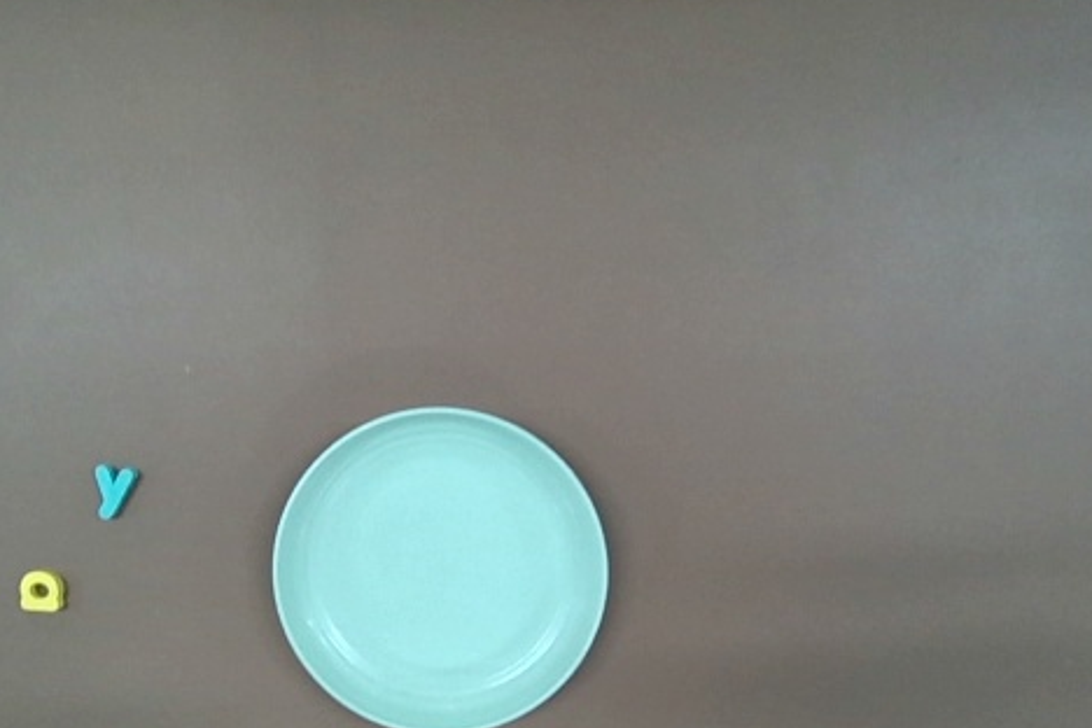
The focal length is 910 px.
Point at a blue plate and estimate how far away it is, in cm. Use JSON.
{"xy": [442, 570], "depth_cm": 55.6}
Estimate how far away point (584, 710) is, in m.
0.57
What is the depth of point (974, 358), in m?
0.54
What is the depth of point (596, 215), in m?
0.53
